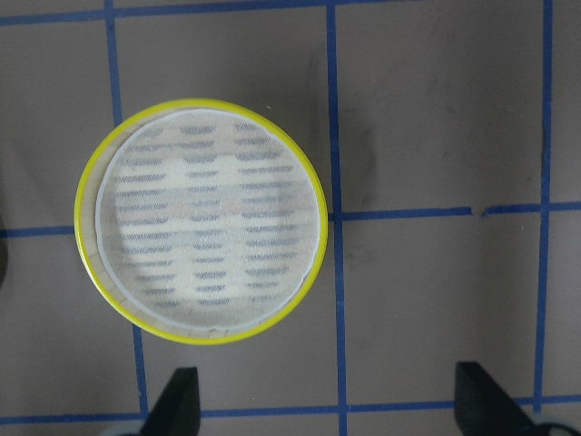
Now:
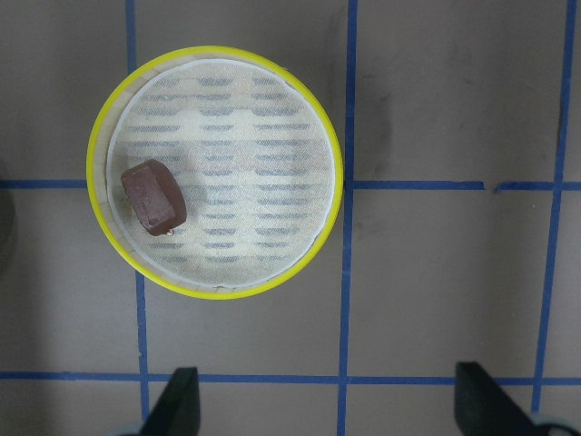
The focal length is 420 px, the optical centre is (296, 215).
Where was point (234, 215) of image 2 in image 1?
[224, 258]
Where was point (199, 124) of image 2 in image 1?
[184, 172]
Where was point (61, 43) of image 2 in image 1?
[47, 93]
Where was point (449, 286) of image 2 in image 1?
[443, 311]
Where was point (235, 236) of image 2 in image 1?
[226, 279]
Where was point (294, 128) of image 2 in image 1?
[278, 171]
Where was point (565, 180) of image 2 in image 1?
[551, 201]
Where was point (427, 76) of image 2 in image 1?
[408, 107]
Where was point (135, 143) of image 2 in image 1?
[123, 194]
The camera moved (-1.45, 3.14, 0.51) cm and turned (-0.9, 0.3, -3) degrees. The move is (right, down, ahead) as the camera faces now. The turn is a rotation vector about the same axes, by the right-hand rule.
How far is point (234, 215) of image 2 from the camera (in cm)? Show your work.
Match in image 1: (224, 258)
Lens distortion: small
Corrected for the turn = (224, 258) rotated by (0.9, -0.3, 3) degrees = (220, 248)
Shift in y = 248 − 215 = 33 px
Pixels from centre = 248 − 215 = 33 px
Depth = (focal length × move down − pixels from centre × move ahead) / shift = (420 × 3.14 − 33 × 0.51) / 33 = (1318.8 − 16.83) / 33 = 1301.97 / 33 = 39.5 cm
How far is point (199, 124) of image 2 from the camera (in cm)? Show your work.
Match in image 1: (184, 172)
Lens distortion: small
Corrected for the turn = (184, 172) rotated by (0.9, -0.3, 3) degrees = (184, 159)
Shift in y = 159 − 124 = 35 px
Pixels from centre = 159 − 215 = -56 px
Depth = (focal length × move down − pixels from centre × move ahead) / shift = (420 × 3.14 − (-56) × 0.51) / 35 = (1318.8 − (-28.56)) / 35 = 1347.36 / 35 = 38.5 cm
